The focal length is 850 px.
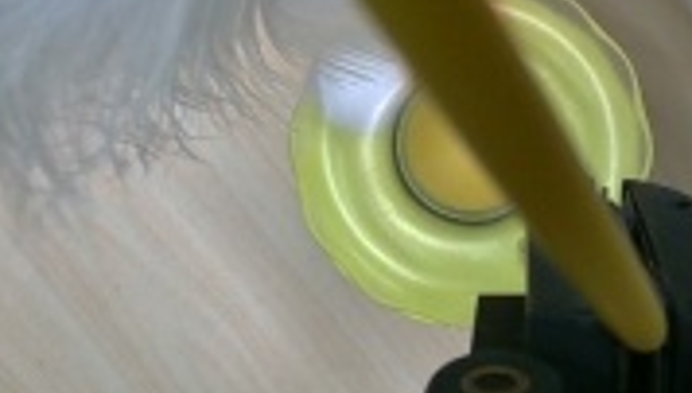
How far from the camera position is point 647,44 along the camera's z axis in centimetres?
28.1

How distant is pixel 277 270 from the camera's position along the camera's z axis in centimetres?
29.6

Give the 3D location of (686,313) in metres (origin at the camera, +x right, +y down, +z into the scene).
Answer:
(0.032, 0.011, 0.076)

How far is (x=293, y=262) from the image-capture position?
29.6cm

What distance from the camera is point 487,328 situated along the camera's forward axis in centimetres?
9.3

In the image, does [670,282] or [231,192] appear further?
[231,192]

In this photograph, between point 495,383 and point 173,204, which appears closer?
point 495,383

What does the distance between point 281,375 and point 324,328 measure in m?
0.022

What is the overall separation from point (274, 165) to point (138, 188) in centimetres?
4.4

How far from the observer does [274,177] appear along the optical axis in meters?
0.293

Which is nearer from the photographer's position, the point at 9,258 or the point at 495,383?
the point at 495,383

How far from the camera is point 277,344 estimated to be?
0.982ft

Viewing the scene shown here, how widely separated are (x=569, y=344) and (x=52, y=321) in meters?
0.250

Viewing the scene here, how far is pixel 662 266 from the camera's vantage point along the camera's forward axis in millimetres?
86

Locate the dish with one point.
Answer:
[375, 215]

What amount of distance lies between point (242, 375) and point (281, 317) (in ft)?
0.079

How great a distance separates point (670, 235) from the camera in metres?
0.095

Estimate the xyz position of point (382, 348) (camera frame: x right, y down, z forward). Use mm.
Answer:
(14, 53, 298)
